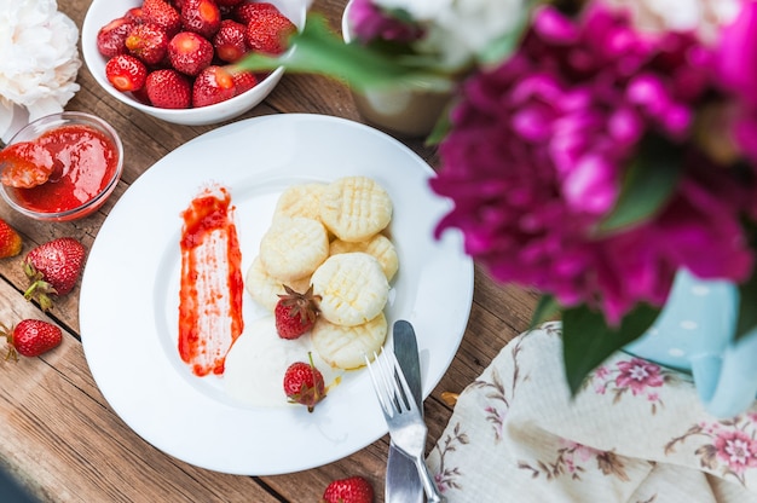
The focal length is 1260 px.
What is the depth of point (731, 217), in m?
0.520
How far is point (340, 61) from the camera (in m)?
0.553
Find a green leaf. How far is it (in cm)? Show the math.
Pixel: (344, 62)
Edges: (237, 62), (452, 81)
Apparent size = √((452 - 237)² + (81 - 62)²) = 216 px
Real size ≈ 9.5 cm
Distance from the camera = focal length × real size / apparent size = 1260 × 9.5 / 216 = 55.4 cm
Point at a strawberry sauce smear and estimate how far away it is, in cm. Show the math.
Pixel: (208, 283)
Edges: (203, 375), (213, 189)
Apparent size = √((213 - 203)² + (375 - 189)²) = 186 px
Real size ≈ 13.4 cm
Distance from the camera = focal length × real size / apparent size = 1260 × 13.4 / 186 = 90.8 cm
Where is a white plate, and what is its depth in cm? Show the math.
Pixel: (152, 292)
Edges: (105, 393), (432, 175)
Apparent size = √((432 - 105)² + (393 - 175)²) = 393 px
Real size ≈ 27.4 cm
Distance from the camera = focal length × real size / apparent size = 1260 × 27.4 / 393 = 87.8 cm
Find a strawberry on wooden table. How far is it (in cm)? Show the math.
Pixel: (53, 269)
Edges: (30, 299), (74, 238)
Apparent size = √((74 - 30)² + (299 - 238)²) = 75 px
Real size ≈ 5.4 cm
Distance from the camera = focal length × real size / apparent size = 1260 × 5.4 / 75 = 90.7 cm
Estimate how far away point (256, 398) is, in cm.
86.0
